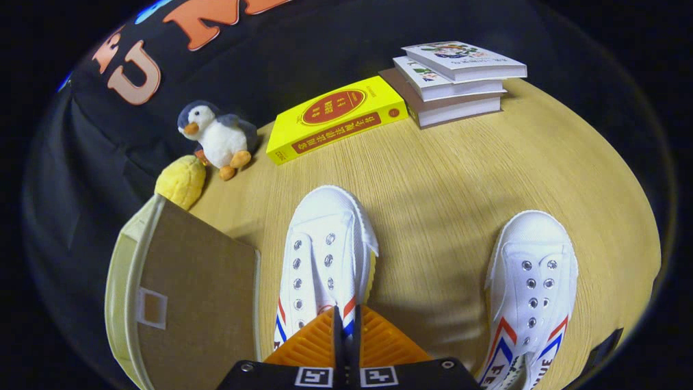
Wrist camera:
Question: Tell me how far into the scene the white canvas shoe near [325, 248] sits, measured from the camera.
1: 62 mm
2: 39 mm
3: 158 mm
4: 99 mm
Answer: 3

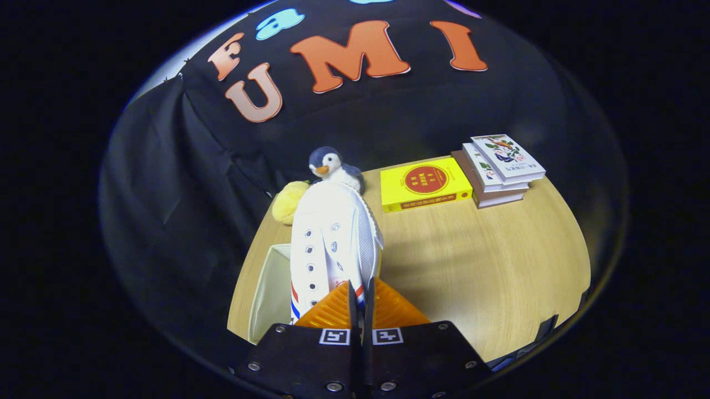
Question: Tell me how far into the scene the spot at pixel [448, 204] sits, measured from the camera.
1: 479 mm
2: 1140 mm
3: 739 mm
4: 310 mm
Answer: 1

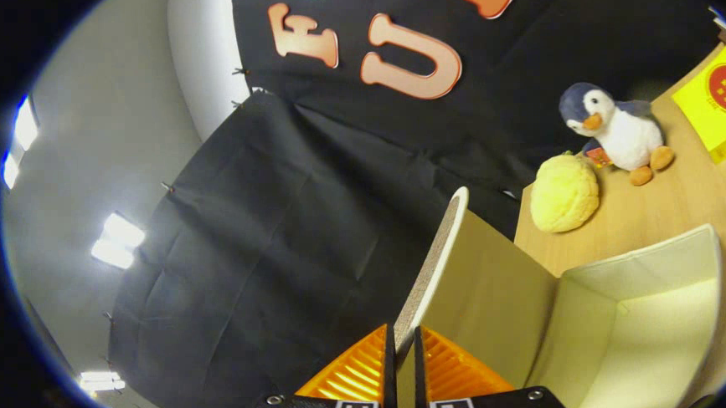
Question: Tell me how far into the scene the fuzzy plush penguin near [615, 132] sits, measured from the camera.
1: 294 mm
2: 550 mm
Answer: 1

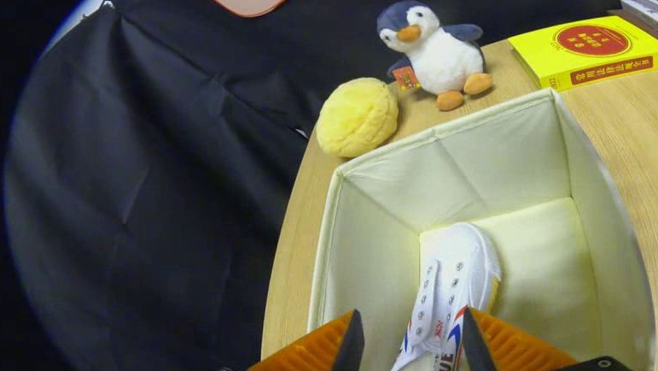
Question: Tell me how far into the scene the spot at pixel [333, 152] sits, measured from the camera.
1: 890 mm
2: 1542 mm
3: 513 mm
4: 2673 mm
Answer: 3

